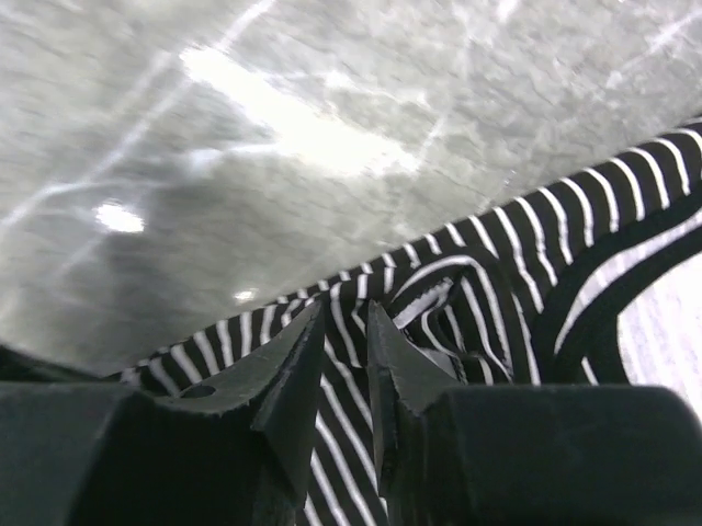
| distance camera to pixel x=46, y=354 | 7 inches |
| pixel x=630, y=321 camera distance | 7 inches |
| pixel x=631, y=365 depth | 7 inches |
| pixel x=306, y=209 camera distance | 7 inches |
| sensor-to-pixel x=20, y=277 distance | 7 inches |
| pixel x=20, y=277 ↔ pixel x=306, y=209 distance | 5 inches |
